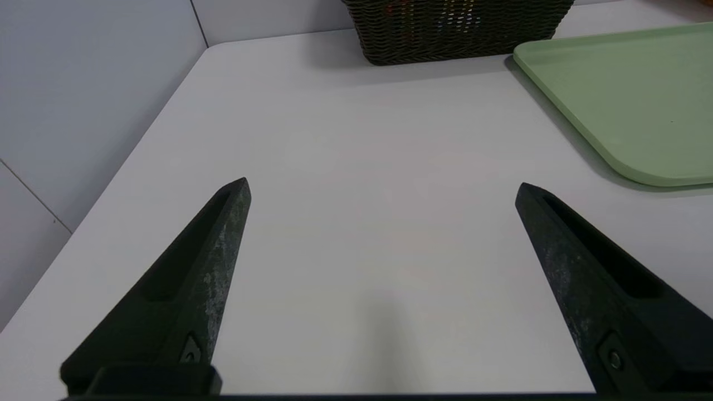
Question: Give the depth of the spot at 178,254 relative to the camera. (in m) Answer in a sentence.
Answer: That's 0.09 m.

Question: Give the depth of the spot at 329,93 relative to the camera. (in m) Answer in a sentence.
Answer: That's 0.42 m.

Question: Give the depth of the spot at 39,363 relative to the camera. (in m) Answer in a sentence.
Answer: That's 0.20 m.

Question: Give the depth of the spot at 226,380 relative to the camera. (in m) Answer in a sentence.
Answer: That's 0.19 m.

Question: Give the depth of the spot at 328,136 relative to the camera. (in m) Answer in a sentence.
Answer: That's 0.35 m.

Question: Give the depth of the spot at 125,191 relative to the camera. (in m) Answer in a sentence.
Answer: That's 0.32 m.

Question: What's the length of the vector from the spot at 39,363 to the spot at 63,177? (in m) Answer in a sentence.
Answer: I'd say 0.16 m.

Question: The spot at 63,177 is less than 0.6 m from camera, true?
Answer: yes

